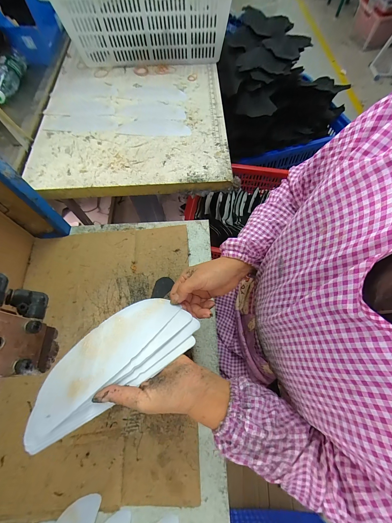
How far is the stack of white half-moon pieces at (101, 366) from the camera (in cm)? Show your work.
Edge pixels: (23, 445), (198, 320)
Real size ≈ 28.2 cm
Size in pixels = √((198 - 23)² + (445 - 320)²) = 215 px
Focal length ≈ 220 px
Depth = focal length · real size / size in pixels = 220 · 28.2 / 215 = 28.9 cm
